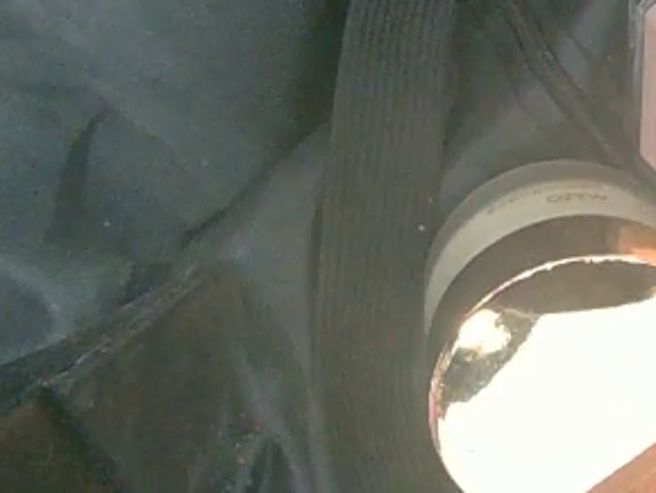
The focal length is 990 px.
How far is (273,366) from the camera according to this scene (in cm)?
21.2

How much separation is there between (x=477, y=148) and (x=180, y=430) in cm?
8.9

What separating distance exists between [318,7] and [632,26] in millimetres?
65

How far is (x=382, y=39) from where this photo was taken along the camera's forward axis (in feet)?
0.646

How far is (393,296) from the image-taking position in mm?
197

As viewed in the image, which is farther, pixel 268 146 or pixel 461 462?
pixel 268 146

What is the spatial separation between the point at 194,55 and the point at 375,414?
3.15 inches

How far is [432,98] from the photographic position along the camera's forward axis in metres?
0.196

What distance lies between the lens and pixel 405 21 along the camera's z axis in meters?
0.197

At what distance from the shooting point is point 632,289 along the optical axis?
15.9cm

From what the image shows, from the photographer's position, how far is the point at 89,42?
20.2 centimetres

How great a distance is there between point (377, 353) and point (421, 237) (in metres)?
0.024

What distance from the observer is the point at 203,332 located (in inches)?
5.53

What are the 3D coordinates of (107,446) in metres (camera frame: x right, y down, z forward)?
(-0.022, 0.021, 0.111)

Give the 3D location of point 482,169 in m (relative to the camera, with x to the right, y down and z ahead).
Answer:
(0.031, -0.015, 0.194)

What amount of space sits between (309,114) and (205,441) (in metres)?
0.083

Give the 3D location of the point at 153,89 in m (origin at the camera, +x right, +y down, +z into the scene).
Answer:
(-0.034, -0.032, 0.205)

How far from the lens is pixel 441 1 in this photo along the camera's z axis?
195mm
